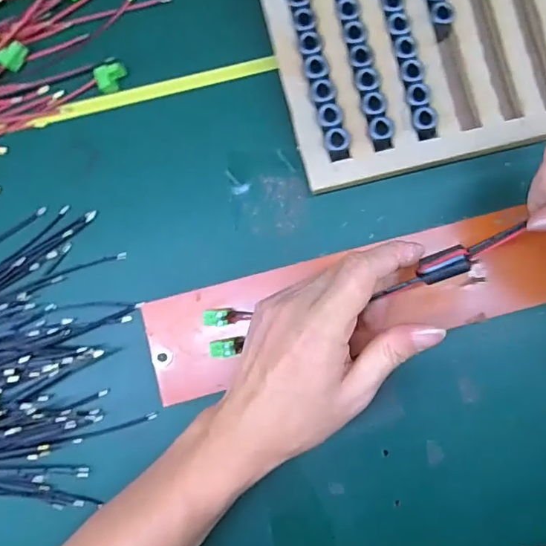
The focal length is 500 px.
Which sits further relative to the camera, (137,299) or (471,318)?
(137,299)

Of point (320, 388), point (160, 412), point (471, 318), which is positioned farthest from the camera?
point (160, 412)

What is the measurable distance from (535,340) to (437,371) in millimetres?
79

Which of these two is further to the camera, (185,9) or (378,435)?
(185,9)

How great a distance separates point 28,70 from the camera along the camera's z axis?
399 mm

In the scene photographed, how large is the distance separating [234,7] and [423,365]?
31.0cm

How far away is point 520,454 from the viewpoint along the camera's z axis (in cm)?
34.0

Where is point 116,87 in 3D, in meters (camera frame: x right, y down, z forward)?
(-0.111, -0.137, 0.389)

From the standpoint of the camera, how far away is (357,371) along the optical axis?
0.939 feet

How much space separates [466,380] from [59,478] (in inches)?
11.30

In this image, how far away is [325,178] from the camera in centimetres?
34.2

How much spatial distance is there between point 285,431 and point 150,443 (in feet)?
0.422

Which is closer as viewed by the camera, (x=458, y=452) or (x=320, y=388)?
(x=320, y=388)

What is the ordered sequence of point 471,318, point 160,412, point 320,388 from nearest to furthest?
point 320,388
point 471,318
point 160,412

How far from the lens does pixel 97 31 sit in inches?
15.34

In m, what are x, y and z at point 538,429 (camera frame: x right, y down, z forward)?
(0.196, 0.116, 0.343)

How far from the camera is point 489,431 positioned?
342 mm

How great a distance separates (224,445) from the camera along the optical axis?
302mm

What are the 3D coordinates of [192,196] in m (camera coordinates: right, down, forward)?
(-0.055, -0.056, 0.382)

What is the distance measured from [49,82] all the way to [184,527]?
319 mm

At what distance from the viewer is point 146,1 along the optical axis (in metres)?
0.391

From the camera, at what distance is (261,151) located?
37.3cm

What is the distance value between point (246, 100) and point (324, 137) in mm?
71
